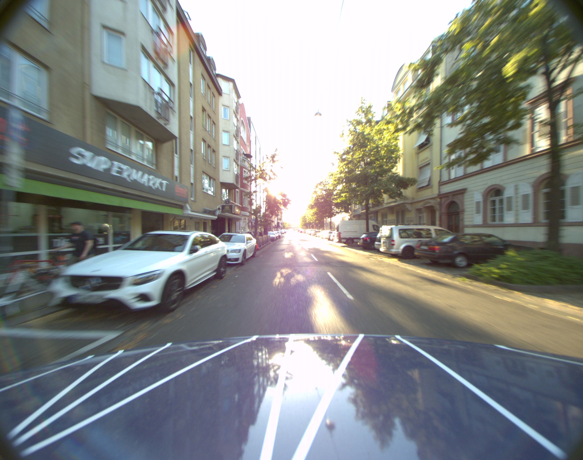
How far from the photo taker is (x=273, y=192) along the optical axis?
2715cm

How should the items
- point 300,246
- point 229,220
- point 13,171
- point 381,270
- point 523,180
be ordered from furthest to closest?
point 229,220 > point 300,246 > point 523,180 > point 381,270 > point 13,171

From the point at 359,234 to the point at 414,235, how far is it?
10.4 meters

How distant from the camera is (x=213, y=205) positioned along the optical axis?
63.7 ft

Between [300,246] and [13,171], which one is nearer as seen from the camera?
[13,171]

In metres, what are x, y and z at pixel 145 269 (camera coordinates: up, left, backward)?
(-0.72, 2.83, -3.93)

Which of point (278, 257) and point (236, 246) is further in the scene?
point (278, 257)

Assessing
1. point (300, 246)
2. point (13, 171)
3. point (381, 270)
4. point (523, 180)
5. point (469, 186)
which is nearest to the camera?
point (13, 171)

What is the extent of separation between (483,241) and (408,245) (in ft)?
9.77

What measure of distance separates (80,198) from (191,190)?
9912 mm

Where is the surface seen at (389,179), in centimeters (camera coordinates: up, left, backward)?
(453, -831, -1751)

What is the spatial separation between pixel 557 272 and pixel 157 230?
648 inches

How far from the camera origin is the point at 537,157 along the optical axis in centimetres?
1014

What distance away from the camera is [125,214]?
30.5ft

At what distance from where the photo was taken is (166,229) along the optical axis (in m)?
12.4

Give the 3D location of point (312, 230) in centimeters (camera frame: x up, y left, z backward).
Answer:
(42, -604, -6079)

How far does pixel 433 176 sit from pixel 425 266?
12364 mm

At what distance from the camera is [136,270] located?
3845 millimetres

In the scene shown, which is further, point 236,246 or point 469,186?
point 469,186

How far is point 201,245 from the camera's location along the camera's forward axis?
5811 millimetres

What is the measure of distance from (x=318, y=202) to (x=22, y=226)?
32816 millimetres

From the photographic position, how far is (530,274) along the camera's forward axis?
551 centimetres

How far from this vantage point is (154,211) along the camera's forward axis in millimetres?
9646
